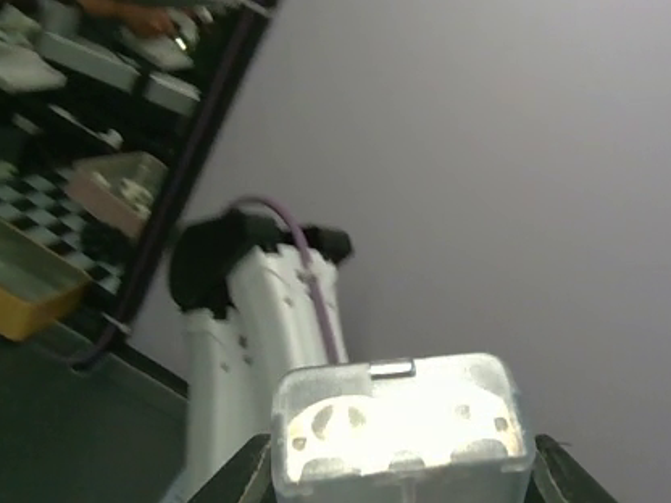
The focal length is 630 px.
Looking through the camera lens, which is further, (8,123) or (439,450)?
(8,123)

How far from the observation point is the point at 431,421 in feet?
0.249

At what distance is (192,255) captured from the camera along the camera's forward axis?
47.8 cm

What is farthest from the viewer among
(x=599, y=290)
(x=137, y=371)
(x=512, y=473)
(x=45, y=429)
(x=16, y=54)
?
(x=16, y=54)

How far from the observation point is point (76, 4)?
0.705m

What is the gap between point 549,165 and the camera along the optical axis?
1.942 feet

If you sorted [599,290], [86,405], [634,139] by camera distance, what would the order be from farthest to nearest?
[86,405] → [599,290] → [634,139]

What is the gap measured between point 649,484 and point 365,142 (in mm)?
505

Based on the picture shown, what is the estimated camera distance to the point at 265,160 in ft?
2.204

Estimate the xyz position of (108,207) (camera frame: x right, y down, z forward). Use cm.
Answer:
(-34.1, -6.7, 98.3)

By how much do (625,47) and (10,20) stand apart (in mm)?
1078

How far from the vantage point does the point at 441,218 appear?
2.099ft

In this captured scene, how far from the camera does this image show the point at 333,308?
43.7 centimetres

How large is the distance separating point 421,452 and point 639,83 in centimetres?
56.9

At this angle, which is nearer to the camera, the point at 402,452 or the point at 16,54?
the point at 402,452

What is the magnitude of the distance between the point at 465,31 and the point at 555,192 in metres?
0.177

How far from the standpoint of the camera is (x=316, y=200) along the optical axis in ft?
2.201

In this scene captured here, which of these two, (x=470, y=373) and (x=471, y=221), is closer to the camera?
(x=470, y=373)

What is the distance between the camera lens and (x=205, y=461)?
1.519ft

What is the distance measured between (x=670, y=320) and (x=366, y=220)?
0.329 meters

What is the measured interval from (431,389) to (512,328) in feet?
2.011

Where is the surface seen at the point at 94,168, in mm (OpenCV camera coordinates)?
(-375, -130, 1017)

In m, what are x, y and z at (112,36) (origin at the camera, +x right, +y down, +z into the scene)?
(-0.256, -0.249, 0.745)
